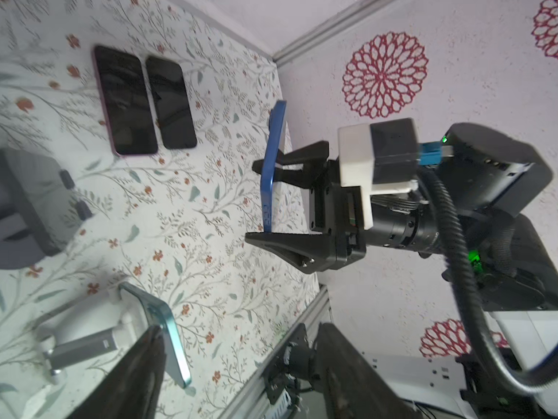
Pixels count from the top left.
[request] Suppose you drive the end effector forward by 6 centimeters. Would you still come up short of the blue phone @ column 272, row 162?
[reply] Yes
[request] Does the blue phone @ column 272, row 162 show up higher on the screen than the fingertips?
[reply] Yes.
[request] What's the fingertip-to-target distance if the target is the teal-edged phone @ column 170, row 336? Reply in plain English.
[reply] Straight-line range from the fingertips to the teal-edged phone @ column 170, row 336: 12.6 centimeters.
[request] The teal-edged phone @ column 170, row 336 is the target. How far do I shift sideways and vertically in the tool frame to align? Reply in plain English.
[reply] Aligning the claw with the teal-edged phone @ column 170, row 336 in the gripper's frame takes 5.6 centimeters left and 9.1 centimeters down.
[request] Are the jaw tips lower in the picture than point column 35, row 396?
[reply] No.
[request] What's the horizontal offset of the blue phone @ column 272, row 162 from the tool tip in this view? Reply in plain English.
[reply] I need to move sideways to line up with the blue phone @ column 272, row 162, and the move is 2.5 centimeters right.
